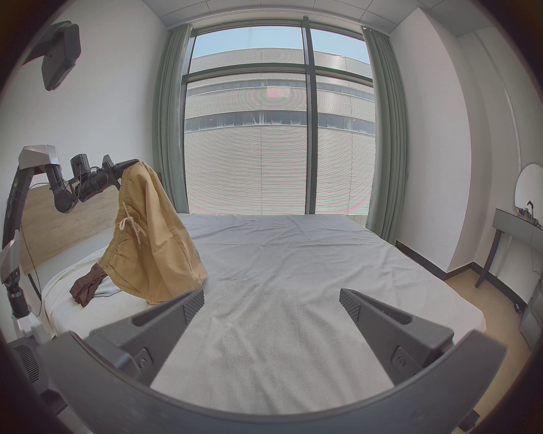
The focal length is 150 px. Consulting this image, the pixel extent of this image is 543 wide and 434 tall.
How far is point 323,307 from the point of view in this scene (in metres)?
0.391

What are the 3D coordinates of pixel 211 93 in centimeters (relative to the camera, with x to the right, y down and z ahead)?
(-67.3, -140.1, 128.6)

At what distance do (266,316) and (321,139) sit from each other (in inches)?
61.01

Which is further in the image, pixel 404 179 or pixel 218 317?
pixel 404 179

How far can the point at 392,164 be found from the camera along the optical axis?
1228 millimetres

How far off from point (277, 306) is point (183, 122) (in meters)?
1.945

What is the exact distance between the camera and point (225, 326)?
33.7 centimetres

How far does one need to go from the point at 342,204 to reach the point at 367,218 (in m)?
0.345

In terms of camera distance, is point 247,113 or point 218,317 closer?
point 218,317

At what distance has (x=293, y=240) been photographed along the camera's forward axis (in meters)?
0.875

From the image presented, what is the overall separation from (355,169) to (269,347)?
5.487 ft

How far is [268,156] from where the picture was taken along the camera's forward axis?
1.477 metres

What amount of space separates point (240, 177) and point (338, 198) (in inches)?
42.67

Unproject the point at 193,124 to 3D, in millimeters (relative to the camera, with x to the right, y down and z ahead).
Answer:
(-885, -1045, 1368)

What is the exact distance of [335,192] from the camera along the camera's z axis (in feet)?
4.849

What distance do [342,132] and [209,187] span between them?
1563 mm

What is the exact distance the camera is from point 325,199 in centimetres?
149.3

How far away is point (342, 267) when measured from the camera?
59.1 cm

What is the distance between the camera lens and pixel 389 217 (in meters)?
1.355

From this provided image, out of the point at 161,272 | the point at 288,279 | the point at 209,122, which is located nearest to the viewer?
the point at 161,272

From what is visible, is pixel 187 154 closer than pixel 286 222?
No

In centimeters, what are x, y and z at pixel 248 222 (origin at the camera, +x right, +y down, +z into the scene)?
(-19.1, 4.3, 122.5)

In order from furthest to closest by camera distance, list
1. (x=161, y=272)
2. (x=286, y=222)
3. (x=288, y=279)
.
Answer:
(x=286, y=222), (x=288, y=279), (x=161, y=272)
